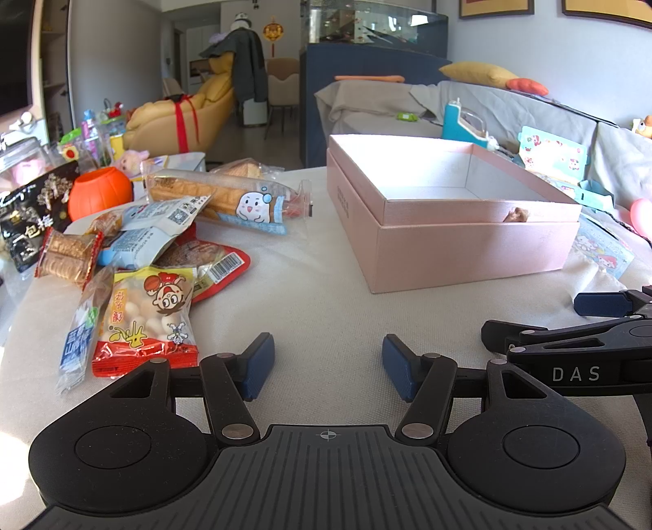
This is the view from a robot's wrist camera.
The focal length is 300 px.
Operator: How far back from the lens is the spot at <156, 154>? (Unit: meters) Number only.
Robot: 1.47
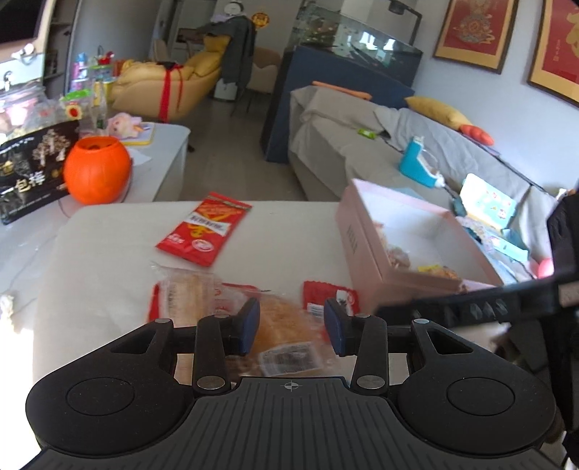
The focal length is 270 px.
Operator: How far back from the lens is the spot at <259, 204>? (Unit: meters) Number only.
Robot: 0.38
